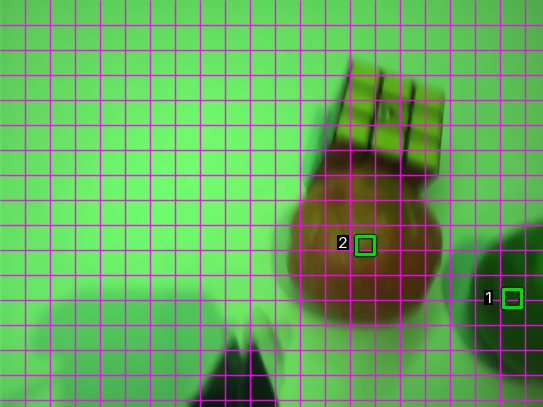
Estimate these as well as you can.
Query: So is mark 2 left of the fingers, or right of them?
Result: right
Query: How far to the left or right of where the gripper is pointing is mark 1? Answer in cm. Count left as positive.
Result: -11.8
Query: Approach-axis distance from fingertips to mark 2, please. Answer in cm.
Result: 6.5
